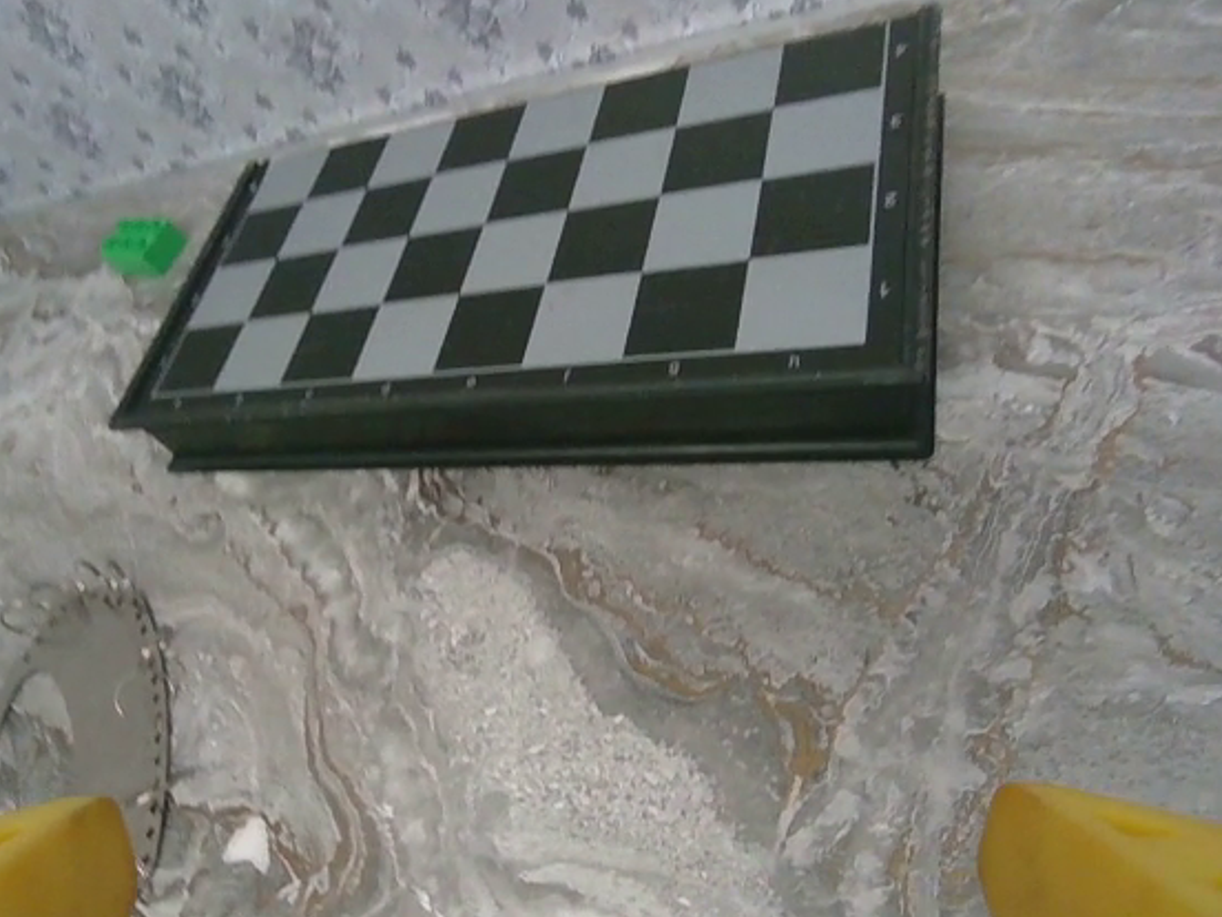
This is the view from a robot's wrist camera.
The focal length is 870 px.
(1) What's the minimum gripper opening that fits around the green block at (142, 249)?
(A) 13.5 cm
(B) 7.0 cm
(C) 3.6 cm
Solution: C
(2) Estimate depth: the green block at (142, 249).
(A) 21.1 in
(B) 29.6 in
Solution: A
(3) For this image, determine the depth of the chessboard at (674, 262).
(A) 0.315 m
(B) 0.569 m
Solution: A
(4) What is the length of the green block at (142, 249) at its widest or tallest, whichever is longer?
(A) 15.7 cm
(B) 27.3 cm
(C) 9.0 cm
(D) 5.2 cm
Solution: D
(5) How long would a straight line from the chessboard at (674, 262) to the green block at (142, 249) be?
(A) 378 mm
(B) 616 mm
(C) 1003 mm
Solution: A
